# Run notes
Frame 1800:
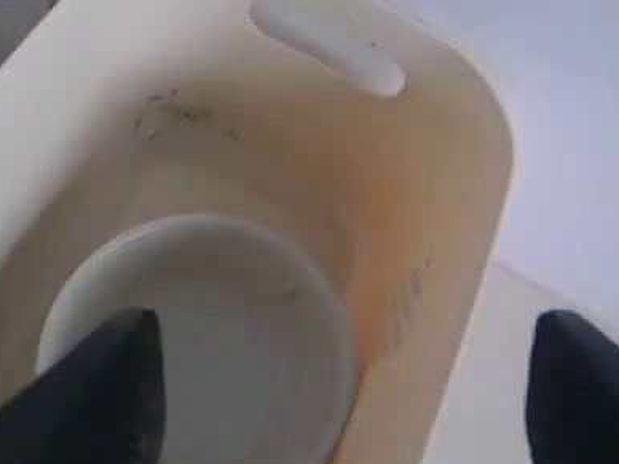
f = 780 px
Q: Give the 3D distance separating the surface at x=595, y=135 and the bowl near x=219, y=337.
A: ~0.194 m
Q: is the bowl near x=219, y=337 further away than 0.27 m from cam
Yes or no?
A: yes
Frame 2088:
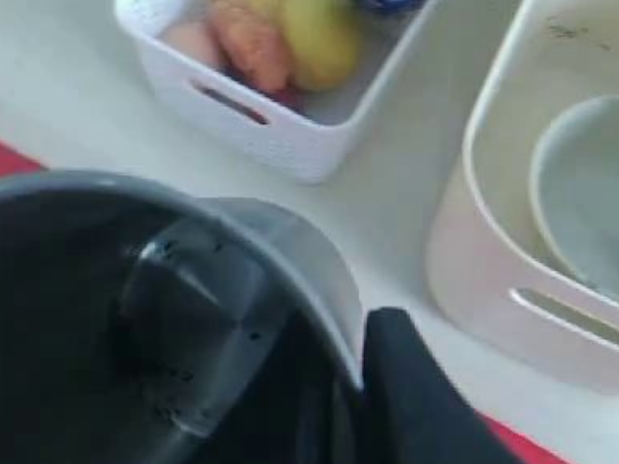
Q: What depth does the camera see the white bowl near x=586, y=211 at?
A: ~0.466 m
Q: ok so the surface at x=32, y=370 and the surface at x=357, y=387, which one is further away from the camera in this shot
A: the surface at x=32, y=370
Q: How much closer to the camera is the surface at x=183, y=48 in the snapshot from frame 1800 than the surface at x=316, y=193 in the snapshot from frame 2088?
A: 0.105 m
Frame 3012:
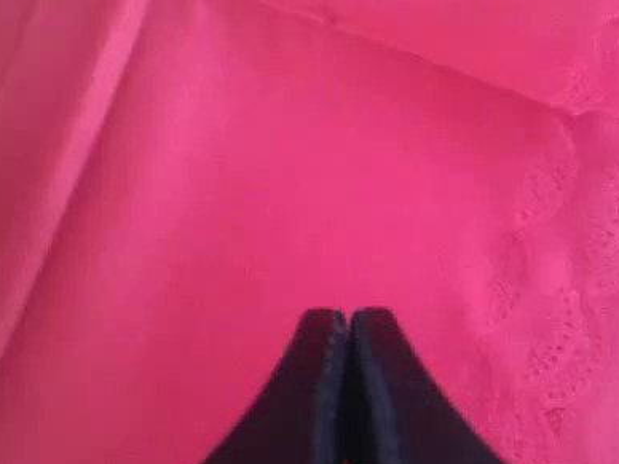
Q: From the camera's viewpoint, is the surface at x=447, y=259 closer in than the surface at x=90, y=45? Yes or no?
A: yes
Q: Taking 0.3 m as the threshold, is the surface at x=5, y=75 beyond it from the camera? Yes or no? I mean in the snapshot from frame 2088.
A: yes
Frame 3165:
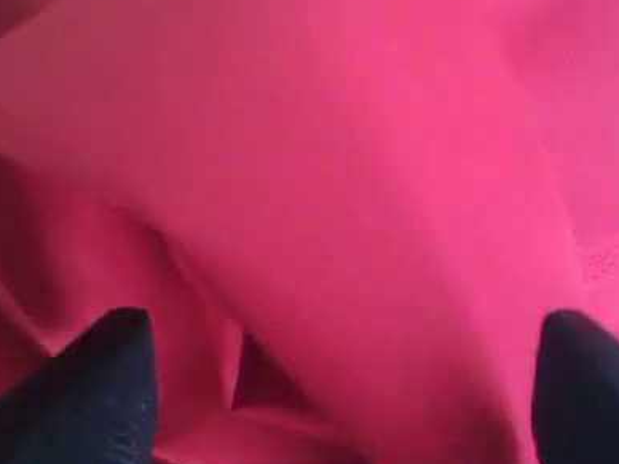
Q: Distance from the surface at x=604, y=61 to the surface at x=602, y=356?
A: ~0.189 m
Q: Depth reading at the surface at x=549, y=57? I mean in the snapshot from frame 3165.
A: ~0.260 m
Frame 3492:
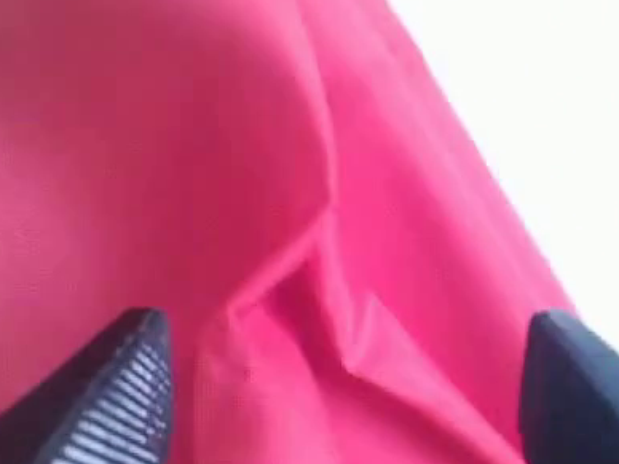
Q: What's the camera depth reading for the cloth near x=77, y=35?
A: ~0.180 m
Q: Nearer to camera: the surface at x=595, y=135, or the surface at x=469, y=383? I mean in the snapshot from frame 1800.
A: the surface at x=595, y=135
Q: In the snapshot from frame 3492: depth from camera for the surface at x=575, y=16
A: ~0.188 m
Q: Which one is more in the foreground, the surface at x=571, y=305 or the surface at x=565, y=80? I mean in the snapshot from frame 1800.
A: the surface at x=565, y=80
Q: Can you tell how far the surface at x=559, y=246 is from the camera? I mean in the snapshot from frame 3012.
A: ~0.234 m
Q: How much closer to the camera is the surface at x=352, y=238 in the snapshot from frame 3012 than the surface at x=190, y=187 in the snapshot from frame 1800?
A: 0.158 m
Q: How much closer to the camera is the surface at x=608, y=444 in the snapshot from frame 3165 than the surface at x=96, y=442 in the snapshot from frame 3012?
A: 0.192 m
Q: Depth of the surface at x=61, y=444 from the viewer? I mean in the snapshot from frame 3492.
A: ~0.083 m
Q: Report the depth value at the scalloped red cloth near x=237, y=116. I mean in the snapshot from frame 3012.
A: ~0.276 m
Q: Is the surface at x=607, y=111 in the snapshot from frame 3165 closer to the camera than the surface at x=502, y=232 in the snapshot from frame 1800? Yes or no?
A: yes
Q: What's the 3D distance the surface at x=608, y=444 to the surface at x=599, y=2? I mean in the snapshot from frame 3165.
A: ~0.210 m
